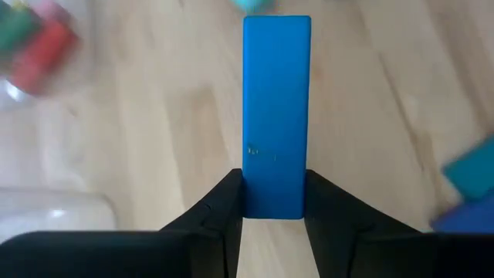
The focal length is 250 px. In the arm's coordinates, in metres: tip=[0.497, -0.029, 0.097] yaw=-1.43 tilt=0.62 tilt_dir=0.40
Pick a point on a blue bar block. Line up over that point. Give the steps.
Blue bar block: at (275, 100)
Spot straight below the gripper: (272, 185)
Offset right in the picture ≈ 0.005 m
Offset up in the picture ≈ 0.029 m
Picture right, in the arm's axes = (cos(yaw), sin(yaw)) = (cos(-1.43), sin(-1.43)) = (0.140, -0.990)
Picture up, in the arm's axes = (-sin(yaw), cos(yaw)) = (0.990, 0.140)
Move = offset right · picture right + offset up · picture up = 0.005 · (0.140, -0.990) + 0.029 · (0.990, 0.140) = (0.029, -0.001) m
Target = tip + move = (0.497, -0.029) + (0.029, -0.001) = (0.526, -0.030) m
Length of the move = √(0.029² + (-0.001)²) = 0.029 m
Lined up before moving (within 0.02 m)? 0.029 ≥ 0.02, so no
